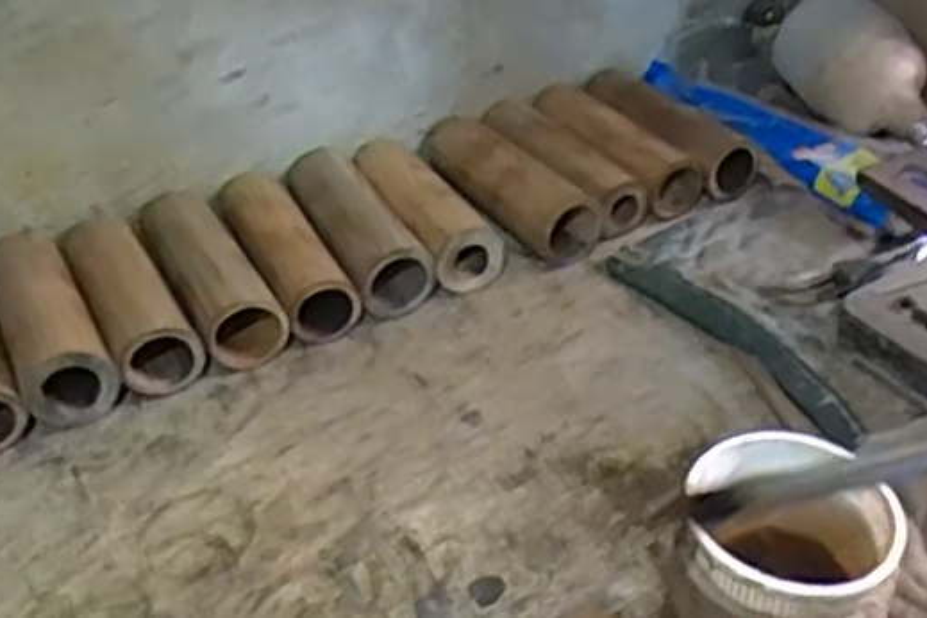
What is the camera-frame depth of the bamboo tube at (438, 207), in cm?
88.9
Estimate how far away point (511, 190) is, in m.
0.885
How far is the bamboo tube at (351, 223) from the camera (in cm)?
86.1
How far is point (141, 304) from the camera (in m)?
0.766
